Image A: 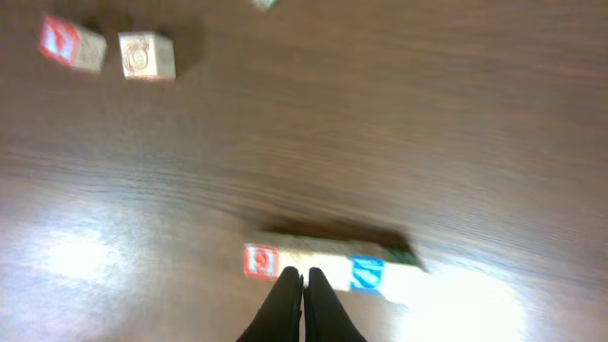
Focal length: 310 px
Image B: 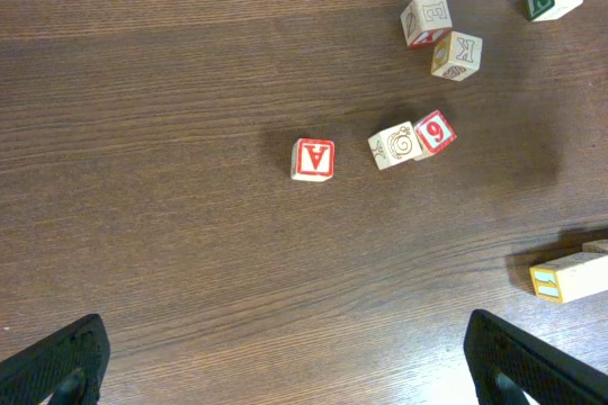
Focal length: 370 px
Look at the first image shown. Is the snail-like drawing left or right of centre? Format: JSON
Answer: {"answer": "left"}
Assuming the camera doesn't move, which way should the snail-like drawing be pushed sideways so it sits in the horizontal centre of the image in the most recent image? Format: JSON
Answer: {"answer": "left"}
